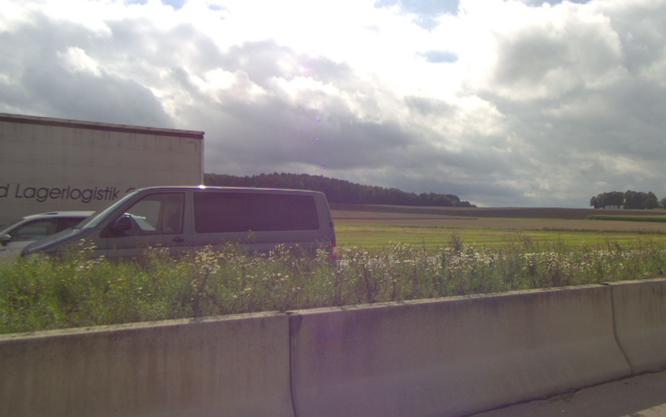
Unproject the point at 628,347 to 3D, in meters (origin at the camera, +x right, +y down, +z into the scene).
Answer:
(2.92, 1.32, 5.02)

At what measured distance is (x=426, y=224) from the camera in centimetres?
953

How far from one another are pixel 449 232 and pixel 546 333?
2.49 m

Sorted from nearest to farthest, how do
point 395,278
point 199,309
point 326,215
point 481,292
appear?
point 199,309 → point 481,292 → point 395,278 → point 326,215

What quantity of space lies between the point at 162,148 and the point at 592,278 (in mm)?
11688

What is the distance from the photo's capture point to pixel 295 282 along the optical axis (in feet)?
13.1

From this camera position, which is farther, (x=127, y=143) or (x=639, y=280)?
(x=127, y=143)

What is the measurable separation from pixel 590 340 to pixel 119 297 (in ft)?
13.7

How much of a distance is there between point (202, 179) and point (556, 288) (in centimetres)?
1147

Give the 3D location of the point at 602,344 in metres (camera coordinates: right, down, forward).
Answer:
(2.56, 1.25, 4.83)

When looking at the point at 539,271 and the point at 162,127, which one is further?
the point at 162,127

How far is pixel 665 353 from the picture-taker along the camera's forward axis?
17.0ft

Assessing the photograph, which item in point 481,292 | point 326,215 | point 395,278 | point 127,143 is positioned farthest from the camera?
point 127,143

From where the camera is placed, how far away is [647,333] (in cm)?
529

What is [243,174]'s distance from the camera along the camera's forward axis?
596 inches

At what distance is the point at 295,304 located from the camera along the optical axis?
3560mm

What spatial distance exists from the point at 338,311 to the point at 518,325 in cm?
181

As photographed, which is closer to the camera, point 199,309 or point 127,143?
point 199,309

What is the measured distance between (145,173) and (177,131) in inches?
55.7

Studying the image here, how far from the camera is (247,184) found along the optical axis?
15.2 metres

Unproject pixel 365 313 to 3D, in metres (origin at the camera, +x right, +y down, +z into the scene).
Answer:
(0.23, 0.71, 3.54)

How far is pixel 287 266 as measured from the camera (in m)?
4.77

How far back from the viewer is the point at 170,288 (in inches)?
139
